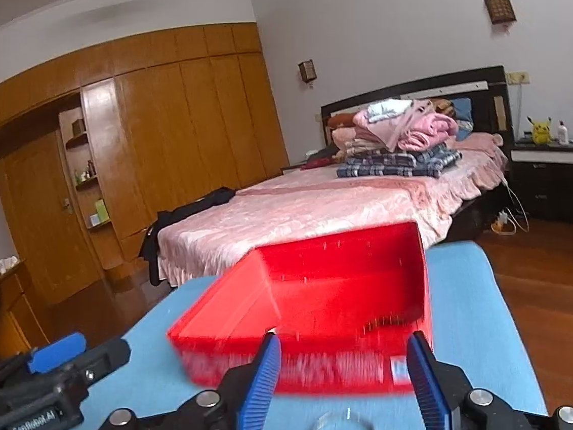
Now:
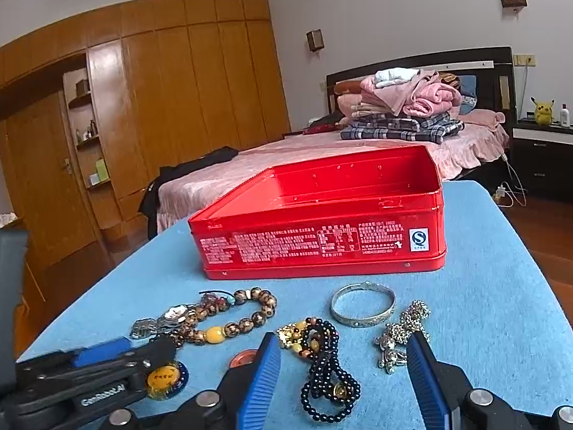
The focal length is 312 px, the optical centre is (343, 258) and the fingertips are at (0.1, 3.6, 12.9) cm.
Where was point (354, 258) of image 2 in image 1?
[335, 382]
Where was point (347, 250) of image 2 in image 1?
[327, 377]
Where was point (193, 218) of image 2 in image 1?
[172, 331]
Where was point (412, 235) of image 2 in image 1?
[393, 362]
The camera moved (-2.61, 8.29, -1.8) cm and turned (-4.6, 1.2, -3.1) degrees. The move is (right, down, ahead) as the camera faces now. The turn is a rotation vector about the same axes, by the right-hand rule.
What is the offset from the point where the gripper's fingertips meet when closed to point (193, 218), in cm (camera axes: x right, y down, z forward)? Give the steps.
Match in image 1: (172, 331)
Lens distortion: too large to triangulate
Depth by eye ≈ 29.9 cm
Right of the camera ≈ -15.7 cm
Down from the camera ≈ -4.3 cm
From the fingertips = (right, down, depth) - fingertips = (-15.7, -4.3, 29.9) - (0.1, 3.6, 12.9) = (-15.8, -7.9, 17.0) cm
Between the fingers? no
